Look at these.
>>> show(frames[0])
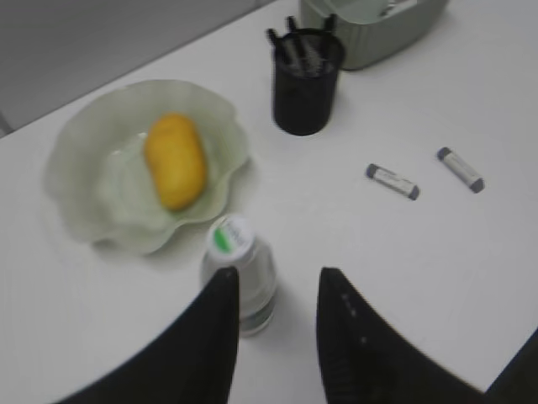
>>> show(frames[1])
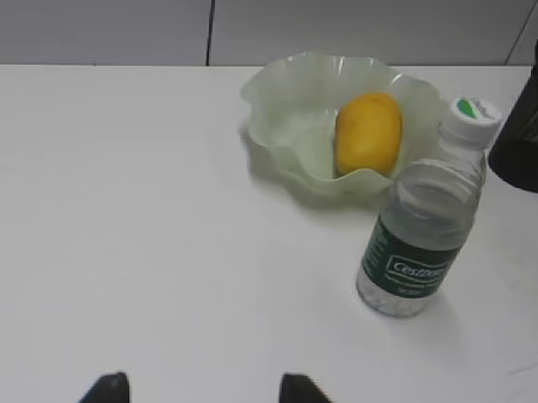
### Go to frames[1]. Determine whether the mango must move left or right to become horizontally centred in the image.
Left.

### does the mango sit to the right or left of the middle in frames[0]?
Left.

